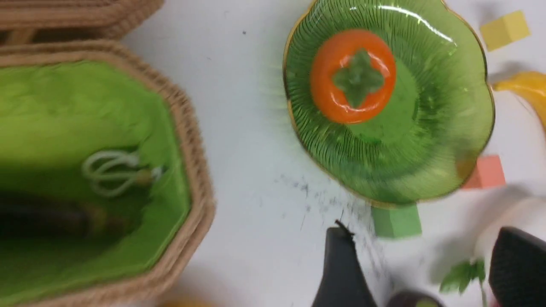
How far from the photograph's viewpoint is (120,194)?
13.33 inches

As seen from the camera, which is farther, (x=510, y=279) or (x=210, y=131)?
(x=210, y=131)

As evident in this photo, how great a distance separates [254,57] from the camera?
420 millimetres

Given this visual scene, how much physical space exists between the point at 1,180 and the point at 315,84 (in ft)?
0.945

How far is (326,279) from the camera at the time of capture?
0.085m

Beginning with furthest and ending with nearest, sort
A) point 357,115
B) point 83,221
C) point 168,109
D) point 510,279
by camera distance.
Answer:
point 357,115 > point 83,221 > point 168,109 > point 510,279

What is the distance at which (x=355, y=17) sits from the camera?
43.8cm

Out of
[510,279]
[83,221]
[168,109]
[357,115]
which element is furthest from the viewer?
[357,115]

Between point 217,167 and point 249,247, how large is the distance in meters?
0.089

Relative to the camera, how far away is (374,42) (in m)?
0.390

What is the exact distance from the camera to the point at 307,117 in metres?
0.423

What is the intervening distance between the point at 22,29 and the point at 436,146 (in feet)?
1.360

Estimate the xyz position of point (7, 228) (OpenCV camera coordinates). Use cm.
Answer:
(-20.0, 5.3, 28.9)

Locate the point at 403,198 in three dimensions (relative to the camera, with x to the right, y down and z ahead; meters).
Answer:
(0.136, 0.043, 0.409)

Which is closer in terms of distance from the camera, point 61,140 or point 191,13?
point 61,140

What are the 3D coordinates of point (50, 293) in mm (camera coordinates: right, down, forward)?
(-128, 77, 221)

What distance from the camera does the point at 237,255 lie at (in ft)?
1.269

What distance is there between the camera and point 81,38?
29.2 centimetres

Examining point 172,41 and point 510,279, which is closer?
point 510,279

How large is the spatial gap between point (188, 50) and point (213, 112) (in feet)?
0.231

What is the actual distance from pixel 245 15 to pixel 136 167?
206 millimetres

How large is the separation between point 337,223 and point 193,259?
15.8 centimetres

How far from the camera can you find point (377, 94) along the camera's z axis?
15.10 inches
